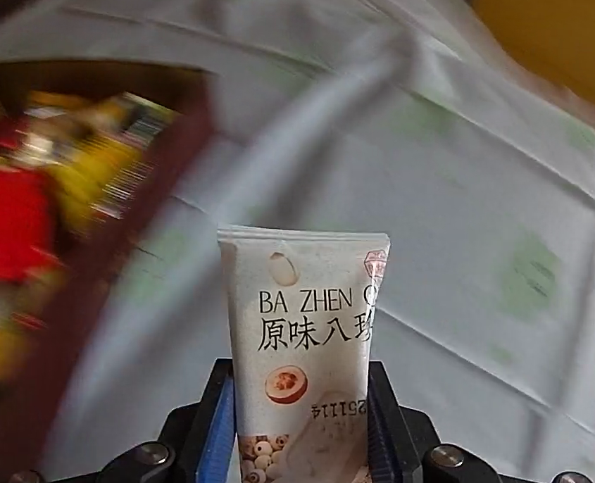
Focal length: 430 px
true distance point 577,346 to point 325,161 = 197 mm
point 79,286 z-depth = 178 mm
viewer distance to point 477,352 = 210 mm
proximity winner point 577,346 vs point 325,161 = point 577,346
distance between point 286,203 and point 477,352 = 141 mm
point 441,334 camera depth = 217 mm
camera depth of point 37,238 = 195 mm
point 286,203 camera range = 264 mm
